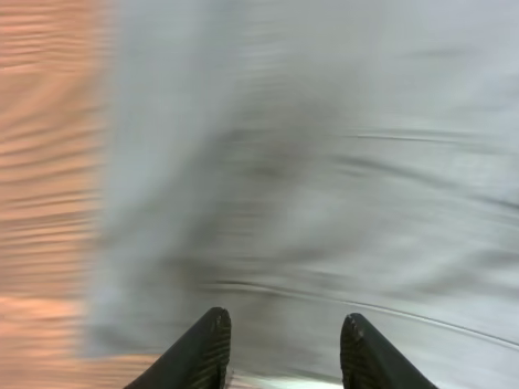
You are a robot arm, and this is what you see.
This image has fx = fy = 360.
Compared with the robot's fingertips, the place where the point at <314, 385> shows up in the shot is lower.
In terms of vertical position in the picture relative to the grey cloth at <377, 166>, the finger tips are further down.
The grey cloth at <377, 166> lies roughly 11.7 cm from the fingertips.
